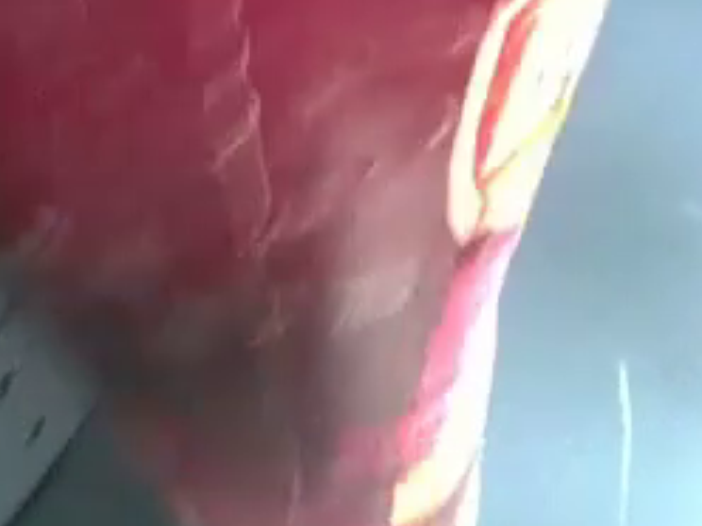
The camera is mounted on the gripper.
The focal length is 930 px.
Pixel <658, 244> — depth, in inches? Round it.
Around 10 inches
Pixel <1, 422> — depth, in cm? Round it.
Around 18 centimetres
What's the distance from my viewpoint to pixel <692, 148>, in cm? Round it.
Around 27 centimetres
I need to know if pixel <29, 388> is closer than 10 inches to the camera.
Yes
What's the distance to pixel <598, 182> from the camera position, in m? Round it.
Around 0.26 metres
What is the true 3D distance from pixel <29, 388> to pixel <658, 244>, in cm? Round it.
Around 16 centimetres
